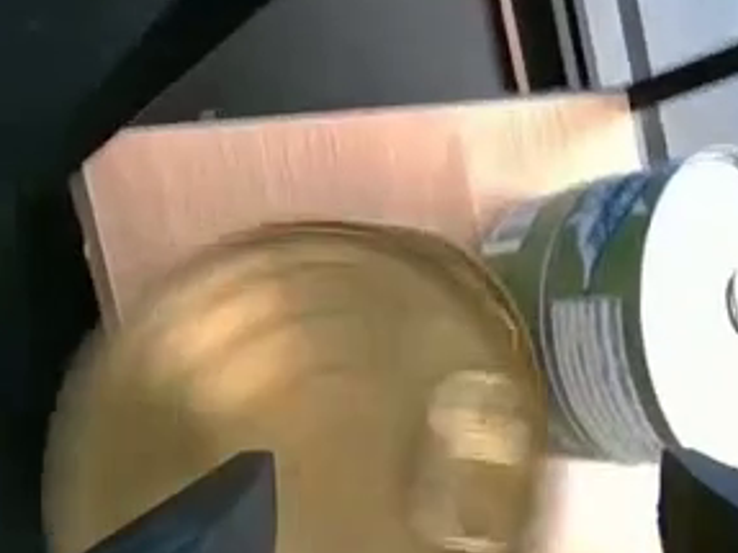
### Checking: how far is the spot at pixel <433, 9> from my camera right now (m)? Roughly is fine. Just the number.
0.31

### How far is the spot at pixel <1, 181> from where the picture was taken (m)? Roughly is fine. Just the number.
0.22

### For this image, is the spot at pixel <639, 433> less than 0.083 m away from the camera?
No.

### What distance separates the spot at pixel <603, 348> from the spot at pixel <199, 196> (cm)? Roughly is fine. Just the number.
10

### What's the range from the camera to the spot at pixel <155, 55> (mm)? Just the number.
136

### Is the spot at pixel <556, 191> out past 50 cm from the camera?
No.

